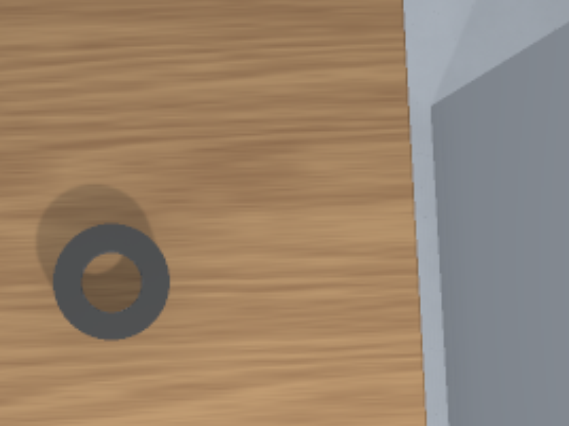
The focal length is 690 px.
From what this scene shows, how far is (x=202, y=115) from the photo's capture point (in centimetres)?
37.9

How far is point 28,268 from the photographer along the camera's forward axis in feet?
1.137

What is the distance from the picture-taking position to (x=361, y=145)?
0.399 meters

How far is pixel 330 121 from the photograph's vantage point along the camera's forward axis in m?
0.396
